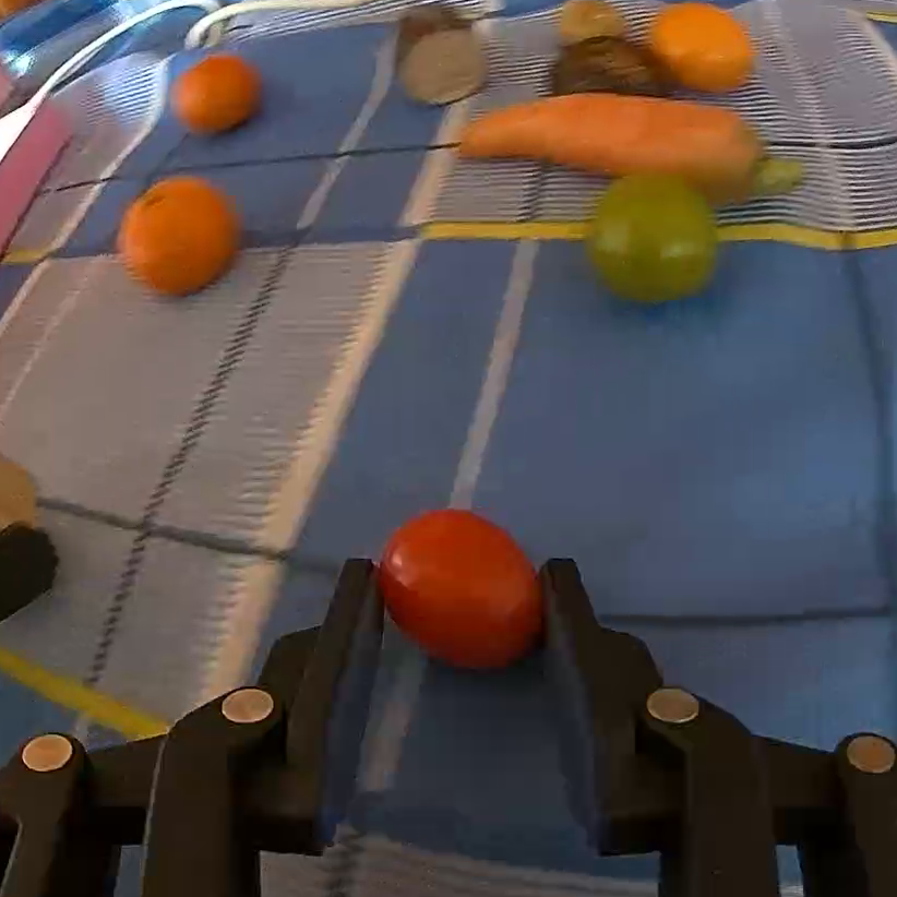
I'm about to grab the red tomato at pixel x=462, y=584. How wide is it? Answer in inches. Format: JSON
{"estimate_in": 1.2}
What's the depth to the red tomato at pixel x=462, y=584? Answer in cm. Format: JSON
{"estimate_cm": 10.6}
